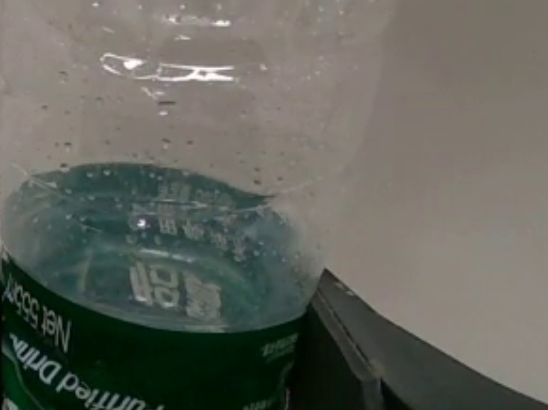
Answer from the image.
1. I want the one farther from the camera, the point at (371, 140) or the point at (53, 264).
That would be the point at (371, 140).
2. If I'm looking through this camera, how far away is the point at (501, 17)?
14.6 inches or so.
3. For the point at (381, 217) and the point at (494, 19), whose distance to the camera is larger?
Probably the point at (381, 217).
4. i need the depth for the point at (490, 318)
Around 20.8 inches.
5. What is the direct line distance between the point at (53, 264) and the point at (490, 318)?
It's about 18.1 inches.
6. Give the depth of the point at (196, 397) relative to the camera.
Approximately 4.5 inches.
